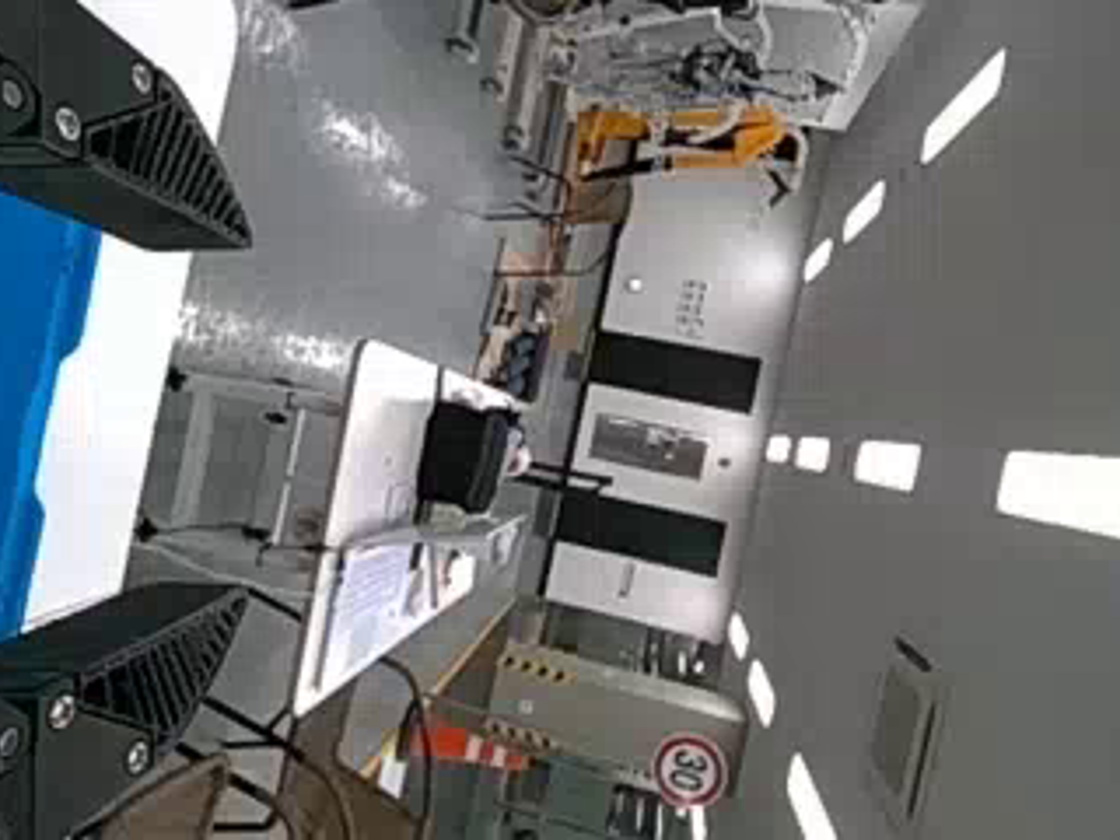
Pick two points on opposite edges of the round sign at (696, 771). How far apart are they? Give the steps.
Actual size ~ 44.8 cm
Endpoints: (656, 771), (726, 771)
Size in the image = 726 - 656 = 70 px
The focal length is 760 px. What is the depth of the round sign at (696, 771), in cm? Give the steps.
Depth = focal length * actual size / size in the image = 760 * 44.8 / 70 = 486.4 cm
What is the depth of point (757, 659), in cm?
739.2
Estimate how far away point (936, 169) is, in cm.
514.2
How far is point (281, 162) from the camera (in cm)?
226.2
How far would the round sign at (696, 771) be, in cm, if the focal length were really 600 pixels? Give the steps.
Depth = focal length * actual size / size in the image = 600 * 44.8 / 70 = 384.0 cm
